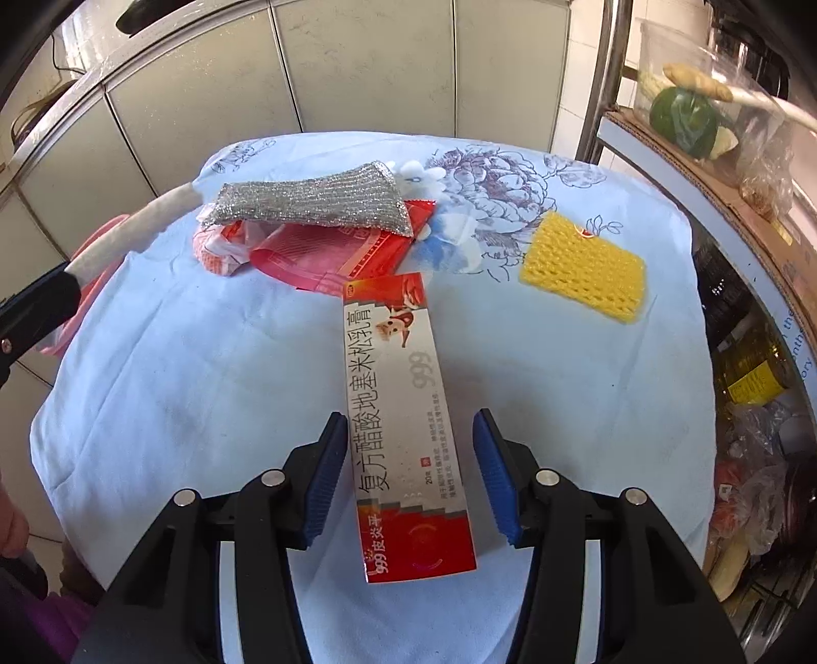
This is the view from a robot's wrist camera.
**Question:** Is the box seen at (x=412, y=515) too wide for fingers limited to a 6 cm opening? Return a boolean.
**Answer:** False

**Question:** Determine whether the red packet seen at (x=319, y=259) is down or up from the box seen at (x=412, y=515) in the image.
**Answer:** Up

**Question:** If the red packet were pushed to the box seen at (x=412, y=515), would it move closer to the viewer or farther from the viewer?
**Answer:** Closer

